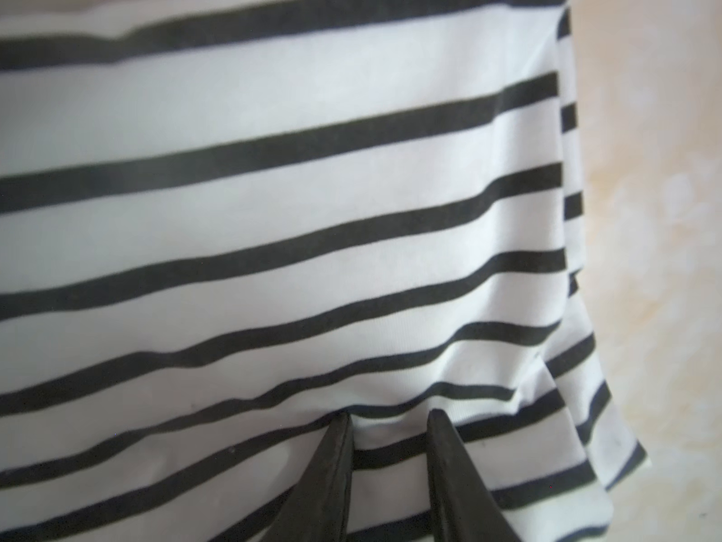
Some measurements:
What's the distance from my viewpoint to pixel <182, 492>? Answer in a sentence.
The camera sees pixel <182, 492> at a depth of 9.7 cm.

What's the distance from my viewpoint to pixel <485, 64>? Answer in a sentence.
The camera sees pixel <485, 64> at a depth of 6.0 cm.

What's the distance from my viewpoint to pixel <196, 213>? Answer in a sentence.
The camera sees pixel <196, 213> at a depth of 6.9 cm.

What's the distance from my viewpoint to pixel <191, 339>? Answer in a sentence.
The camera sees pixel <191, 339> at a depth of 8.4 cm.

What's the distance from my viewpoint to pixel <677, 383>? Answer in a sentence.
The camera sees pixel <677, 383> at a depth of 12.5 cm.

